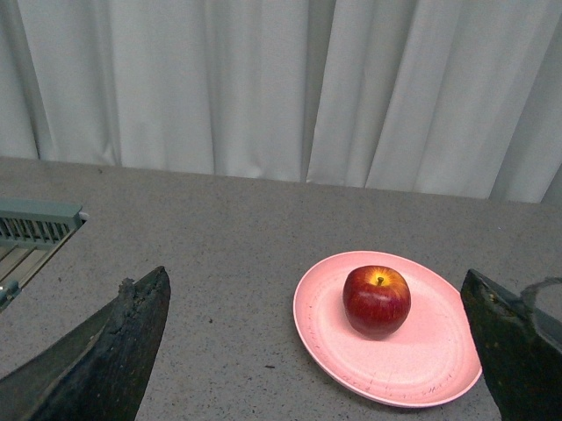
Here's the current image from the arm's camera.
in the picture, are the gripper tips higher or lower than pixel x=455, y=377 higher
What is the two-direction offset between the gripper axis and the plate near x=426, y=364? right 6.1 inches, down 10.9 inches
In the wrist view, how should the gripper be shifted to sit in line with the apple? right 3.8 inches, down 8.1 inches
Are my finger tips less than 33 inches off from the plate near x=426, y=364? yes
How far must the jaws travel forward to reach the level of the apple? 8.1 inches
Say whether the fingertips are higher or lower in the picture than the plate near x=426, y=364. higher
